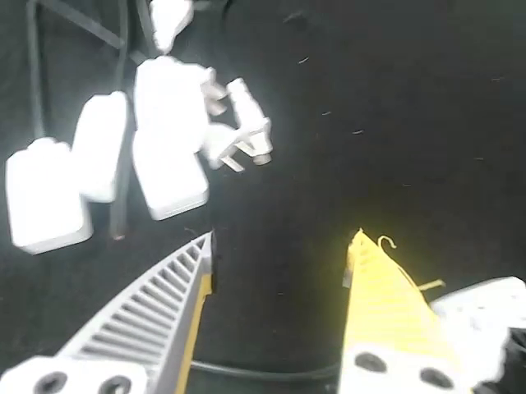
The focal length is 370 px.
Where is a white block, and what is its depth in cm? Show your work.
Pixel: (46, 207)
Opposite edges: (28, 149), (56, 248)
Span in pixels = √((56 − 28)² + (248 − 149)²) = 103 px
Real span ≈ 5.2 cm
Depth = focal length × real span / span in pixels = 370 × 5.2 / 103 = 18.7 cm
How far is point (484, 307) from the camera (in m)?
0.201
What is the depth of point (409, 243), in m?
0.222
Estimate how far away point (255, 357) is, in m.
0.188
